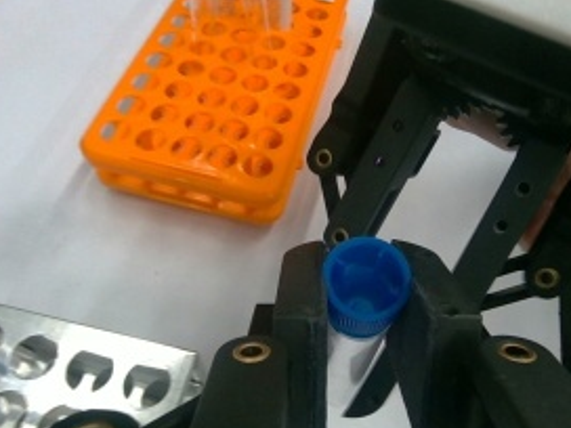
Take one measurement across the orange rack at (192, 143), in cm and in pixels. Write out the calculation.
Real size ≈ 12.5 cm
Edge pixels: (132, 63), (312, 119)
Size in pixels = √((312 - 132)² + (119 - 63)²) = 189 px
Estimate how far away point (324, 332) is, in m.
0.08
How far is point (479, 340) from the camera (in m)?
0.08
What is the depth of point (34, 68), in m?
0.36
